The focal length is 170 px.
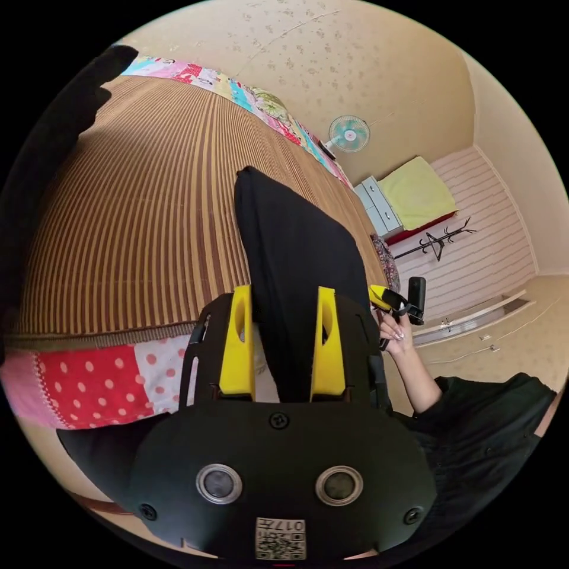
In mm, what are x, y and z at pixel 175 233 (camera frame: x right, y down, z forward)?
(-130, -65, 161)

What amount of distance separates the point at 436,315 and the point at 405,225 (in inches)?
56.33

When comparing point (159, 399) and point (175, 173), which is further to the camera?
point (175, 173)

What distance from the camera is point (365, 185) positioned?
2.029 metres

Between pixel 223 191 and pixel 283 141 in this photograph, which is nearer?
pixel 223 191

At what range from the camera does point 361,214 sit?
1.051 meters

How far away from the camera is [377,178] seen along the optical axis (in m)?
2.032

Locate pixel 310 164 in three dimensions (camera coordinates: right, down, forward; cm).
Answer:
(11.2, -62.2, 69.3)

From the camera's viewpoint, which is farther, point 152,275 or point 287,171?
point 287,171

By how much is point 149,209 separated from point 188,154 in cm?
15.3

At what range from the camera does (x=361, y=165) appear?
1.759 metres

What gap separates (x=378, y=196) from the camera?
1951 mm

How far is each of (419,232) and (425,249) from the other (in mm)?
270

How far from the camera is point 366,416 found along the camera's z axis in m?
0.045

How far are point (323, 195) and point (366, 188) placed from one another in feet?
6.720

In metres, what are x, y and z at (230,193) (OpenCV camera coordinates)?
(-0.097, -0.161, 0.244)

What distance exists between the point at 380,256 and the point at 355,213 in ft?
1.041

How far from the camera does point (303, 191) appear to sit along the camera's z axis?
48.1 centimetres

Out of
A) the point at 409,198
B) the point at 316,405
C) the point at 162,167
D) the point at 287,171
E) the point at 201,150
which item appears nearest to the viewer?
the point at 316,405

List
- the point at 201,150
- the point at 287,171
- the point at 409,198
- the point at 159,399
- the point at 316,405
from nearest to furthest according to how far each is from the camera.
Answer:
the point at 316,405
the point at 159,399
the point at 201,150
the point at 287,171
the point at 409,198

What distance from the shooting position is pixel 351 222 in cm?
77.7

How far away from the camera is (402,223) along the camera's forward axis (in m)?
1.839

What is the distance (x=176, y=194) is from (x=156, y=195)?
29 mm
